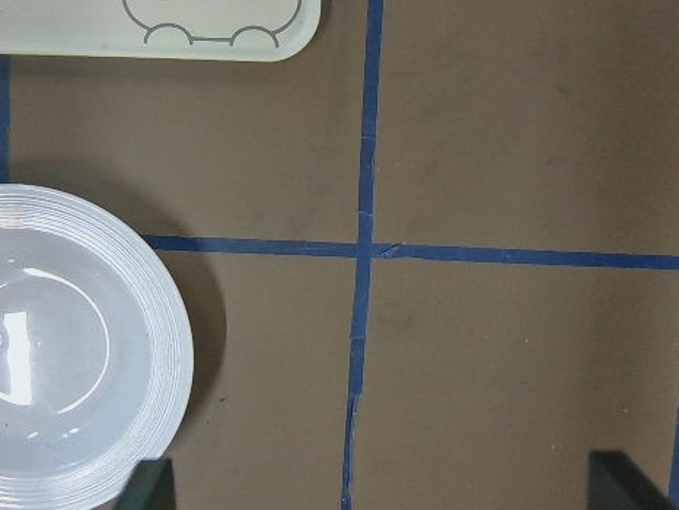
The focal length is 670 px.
Ignoring sideways offset, the round white plate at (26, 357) is ahead of the fingertips along the gripper's pointing direction by 12 in.
With respect to the gripper tips, the lateral displacement of the round white plate is 9 in to the left.
